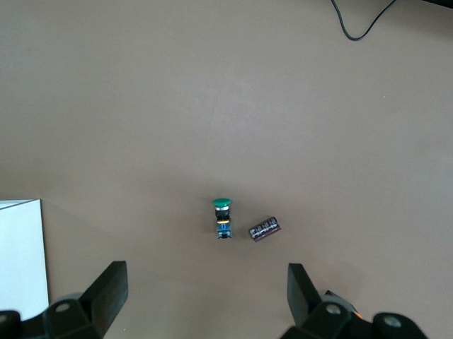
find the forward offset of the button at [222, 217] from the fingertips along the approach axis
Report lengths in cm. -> 38.2
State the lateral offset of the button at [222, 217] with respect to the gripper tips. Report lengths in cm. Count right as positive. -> +0.3
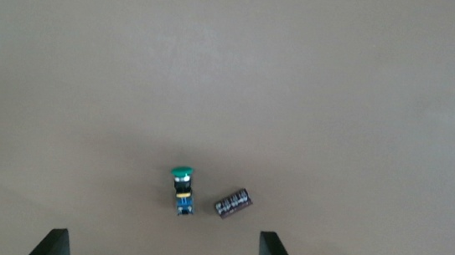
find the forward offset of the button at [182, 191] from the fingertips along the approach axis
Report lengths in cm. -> 37.4
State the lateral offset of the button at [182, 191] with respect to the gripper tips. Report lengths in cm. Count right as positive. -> +0.3
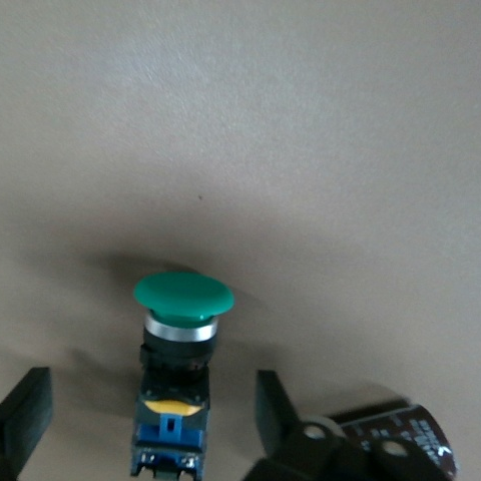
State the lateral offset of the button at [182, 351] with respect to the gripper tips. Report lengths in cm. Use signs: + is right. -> +1.1
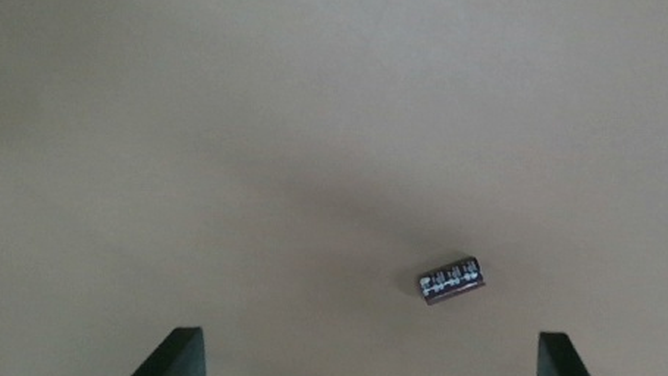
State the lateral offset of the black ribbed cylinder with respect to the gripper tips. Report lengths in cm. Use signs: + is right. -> +5.2
